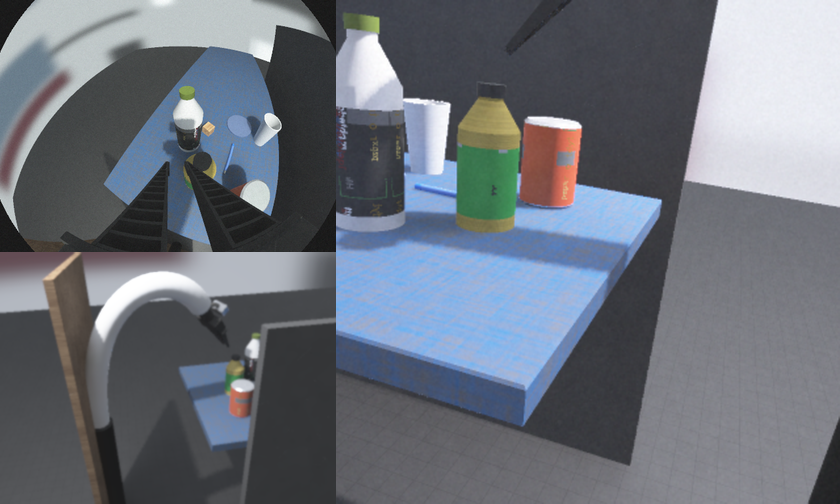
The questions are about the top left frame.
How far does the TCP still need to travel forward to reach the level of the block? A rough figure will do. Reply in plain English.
8 inches along the approach axis.
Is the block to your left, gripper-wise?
No
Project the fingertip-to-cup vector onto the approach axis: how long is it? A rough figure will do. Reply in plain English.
4 inches or so.
